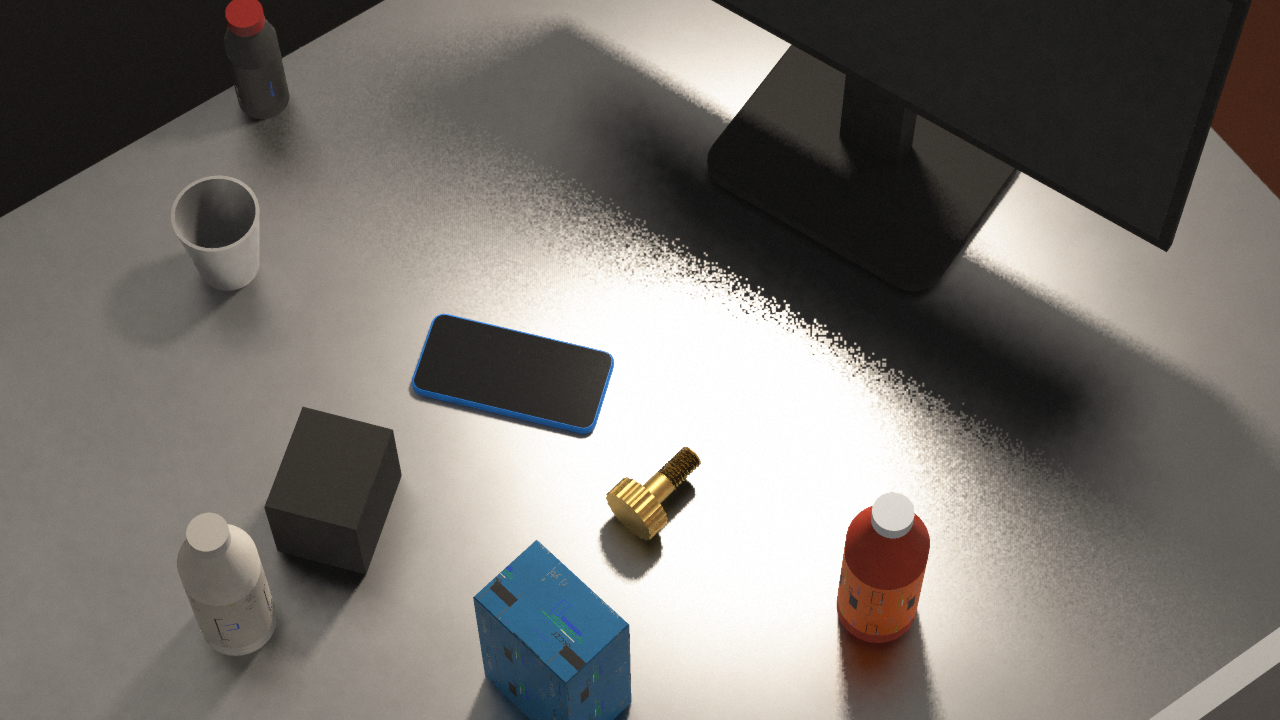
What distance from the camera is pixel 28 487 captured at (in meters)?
2.145

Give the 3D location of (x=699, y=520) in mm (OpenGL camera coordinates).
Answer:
(46, -124, -2128)

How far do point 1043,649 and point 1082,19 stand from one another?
0.478 meters

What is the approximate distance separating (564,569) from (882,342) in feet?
1.280

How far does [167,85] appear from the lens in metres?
2.562

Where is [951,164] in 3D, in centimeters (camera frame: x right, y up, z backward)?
(25.5, 16.0, -226.5)

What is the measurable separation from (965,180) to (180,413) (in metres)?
0.660

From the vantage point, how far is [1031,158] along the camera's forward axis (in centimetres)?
211.2

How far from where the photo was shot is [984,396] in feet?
7.141

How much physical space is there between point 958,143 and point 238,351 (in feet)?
2.004

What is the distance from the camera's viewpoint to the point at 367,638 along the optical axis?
2.085m

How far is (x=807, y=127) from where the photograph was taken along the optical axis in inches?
89.85

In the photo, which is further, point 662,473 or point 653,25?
point 653,25

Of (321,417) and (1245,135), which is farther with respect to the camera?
(1245,135)

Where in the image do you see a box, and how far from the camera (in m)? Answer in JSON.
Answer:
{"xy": [553, 641], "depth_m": 1.918}

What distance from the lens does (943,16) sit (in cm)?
203.4

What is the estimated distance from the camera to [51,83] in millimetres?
2453
